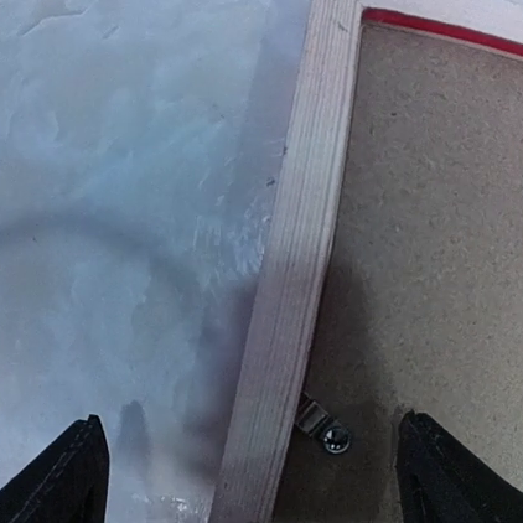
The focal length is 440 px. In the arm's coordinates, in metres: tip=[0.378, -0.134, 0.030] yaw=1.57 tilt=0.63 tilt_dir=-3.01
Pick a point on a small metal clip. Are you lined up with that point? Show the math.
Small metal clip: pixel (314, 420)
Spot straight below the gripper: (253, 433)
Offset right in the picture ≈ 0.015 m
Offset up in the picture ≈ 0.001 m
Picture right, in the arm's axes = (cos(yaw), sin(yaw)) = (cos(1.57), sin(1.57)) = (0.001, 1.000)
Picture up, in the arm's axes = (-sin(yaw), cos(yaw)) = (-1.000, 0.001)
Move = offset right × picture right + offset up × picture up = 0.015 × (0.001, 1.000) + 0.001 × (-1.000, 0.001) = (-0.001, 0.015) m
Target = tip + move = (0.378, -0.134) + (-0.001, 0.015) = (0.377, -0.119) m
Distance to move = √((-0.001)² + 0.015²) = 0.015 m
Lined up (within 0.02 m)? 0.015 < 0.02, so yes
